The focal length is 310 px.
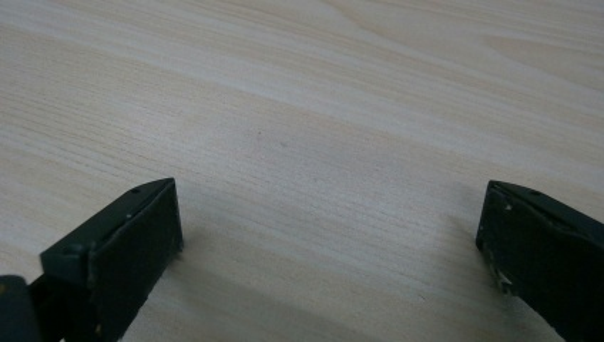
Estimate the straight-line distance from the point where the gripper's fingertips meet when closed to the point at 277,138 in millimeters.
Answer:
26

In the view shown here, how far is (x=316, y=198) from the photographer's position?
0.347ft

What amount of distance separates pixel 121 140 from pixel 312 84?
77mm

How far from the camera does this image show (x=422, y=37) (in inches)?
5.53

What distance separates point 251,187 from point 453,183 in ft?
0.233

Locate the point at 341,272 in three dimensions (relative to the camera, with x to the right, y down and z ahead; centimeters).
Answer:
(1.2, 3.1, 9.5)

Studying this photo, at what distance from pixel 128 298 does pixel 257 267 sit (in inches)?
1.55

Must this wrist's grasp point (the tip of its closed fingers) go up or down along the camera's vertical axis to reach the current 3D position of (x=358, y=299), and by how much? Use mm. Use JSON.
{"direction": "down", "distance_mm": 32}

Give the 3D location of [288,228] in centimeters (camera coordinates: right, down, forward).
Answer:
(-0.4, 1.9, 10.1)

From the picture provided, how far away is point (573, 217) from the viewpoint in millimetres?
64

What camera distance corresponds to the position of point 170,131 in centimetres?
11.7

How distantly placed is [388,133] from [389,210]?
3.1cm

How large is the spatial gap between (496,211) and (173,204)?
0.083 meters

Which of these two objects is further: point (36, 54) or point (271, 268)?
point (36, 54)

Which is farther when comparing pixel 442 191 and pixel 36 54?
pixel 36 54

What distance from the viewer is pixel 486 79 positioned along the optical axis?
0.426 ft

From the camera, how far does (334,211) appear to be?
104 millimetres

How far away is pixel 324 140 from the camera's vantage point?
0.116 metres

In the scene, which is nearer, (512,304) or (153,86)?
(512,304)

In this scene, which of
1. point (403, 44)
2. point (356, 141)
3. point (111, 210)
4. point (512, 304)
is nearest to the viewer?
point (111, 210)

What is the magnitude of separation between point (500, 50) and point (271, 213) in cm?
12.4

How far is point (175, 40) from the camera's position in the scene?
0.456ft

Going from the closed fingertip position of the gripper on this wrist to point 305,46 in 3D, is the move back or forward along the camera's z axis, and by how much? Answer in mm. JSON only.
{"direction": "forward", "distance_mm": 25}

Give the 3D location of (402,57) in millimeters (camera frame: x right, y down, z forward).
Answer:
(44, -49, 135)

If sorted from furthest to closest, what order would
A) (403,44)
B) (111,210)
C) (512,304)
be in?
1. (403,44)
2. (512,304)
3. (111,210)

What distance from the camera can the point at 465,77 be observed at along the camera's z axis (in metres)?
0.130

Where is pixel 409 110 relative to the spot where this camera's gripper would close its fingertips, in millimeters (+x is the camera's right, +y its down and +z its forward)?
(34, -30, 10)
